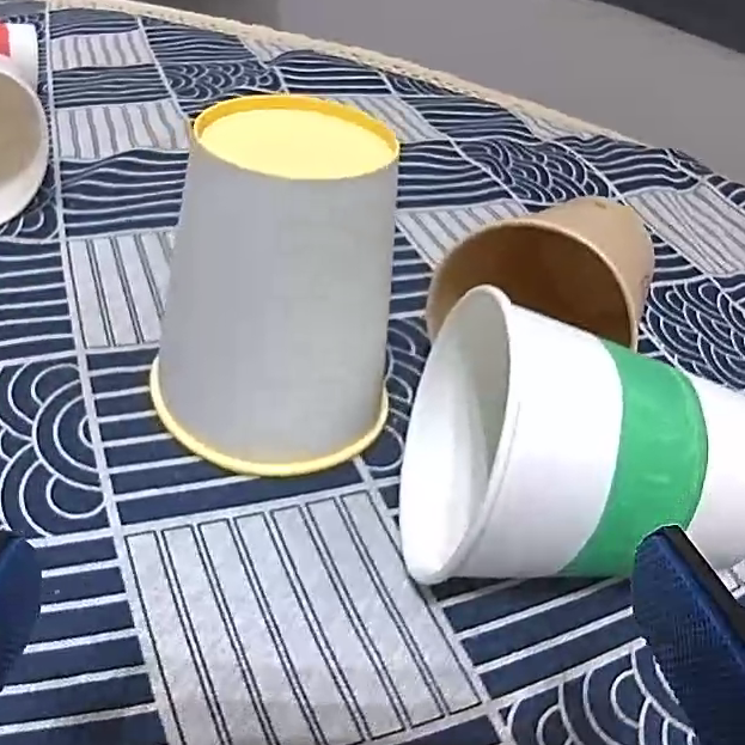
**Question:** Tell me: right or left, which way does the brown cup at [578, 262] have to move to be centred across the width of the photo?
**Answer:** left

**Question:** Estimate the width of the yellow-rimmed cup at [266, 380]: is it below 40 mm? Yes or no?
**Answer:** no

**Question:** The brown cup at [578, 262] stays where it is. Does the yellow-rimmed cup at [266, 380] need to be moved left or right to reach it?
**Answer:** right

